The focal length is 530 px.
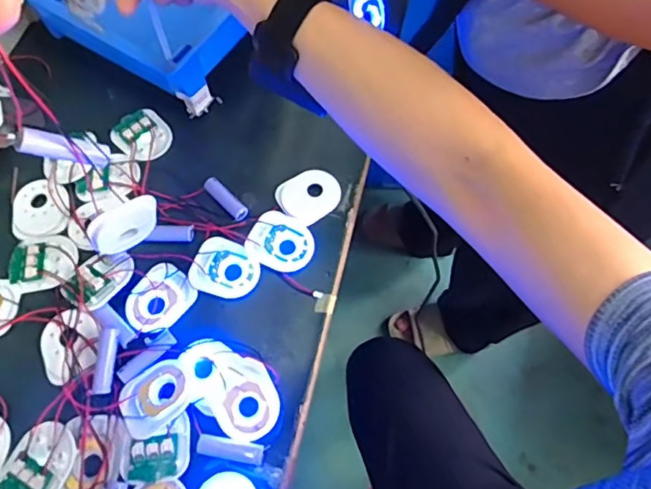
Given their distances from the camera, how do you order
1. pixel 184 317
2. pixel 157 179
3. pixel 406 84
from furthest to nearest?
pixel 157 179, pixel 184 317, pixel 406 84

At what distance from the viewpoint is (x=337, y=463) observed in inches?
46.06

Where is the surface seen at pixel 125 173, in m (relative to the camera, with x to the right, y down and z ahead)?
(-0.190, -0.070, 0.512)

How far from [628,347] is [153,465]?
33.7cm

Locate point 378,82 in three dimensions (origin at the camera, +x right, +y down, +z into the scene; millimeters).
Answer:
(32, -97, 309)

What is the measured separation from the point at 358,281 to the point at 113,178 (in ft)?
2.73

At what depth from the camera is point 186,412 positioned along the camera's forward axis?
0.43 metres

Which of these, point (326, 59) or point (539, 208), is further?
point (326, 59)

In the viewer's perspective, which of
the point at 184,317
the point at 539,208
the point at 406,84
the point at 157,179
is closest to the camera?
the point at 539,208

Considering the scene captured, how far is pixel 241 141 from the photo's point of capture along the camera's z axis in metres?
0.54

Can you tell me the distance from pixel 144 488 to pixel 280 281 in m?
0.18

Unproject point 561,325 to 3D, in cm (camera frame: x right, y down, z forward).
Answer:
(11.7, 3.9, 26.5)

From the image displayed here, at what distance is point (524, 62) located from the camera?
0.41 metres

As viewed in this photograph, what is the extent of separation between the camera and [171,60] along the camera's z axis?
0.47 meters

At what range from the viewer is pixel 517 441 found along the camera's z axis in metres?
1.20

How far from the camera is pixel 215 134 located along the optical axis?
0.54 metres

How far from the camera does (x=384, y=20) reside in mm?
585

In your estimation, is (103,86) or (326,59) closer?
(326,59)

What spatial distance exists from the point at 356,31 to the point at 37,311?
355mm

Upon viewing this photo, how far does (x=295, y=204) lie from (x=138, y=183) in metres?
0.15

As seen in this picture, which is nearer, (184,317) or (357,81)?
(357,81)

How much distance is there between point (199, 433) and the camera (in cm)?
42.8

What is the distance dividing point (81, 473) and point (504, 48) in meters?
0.47
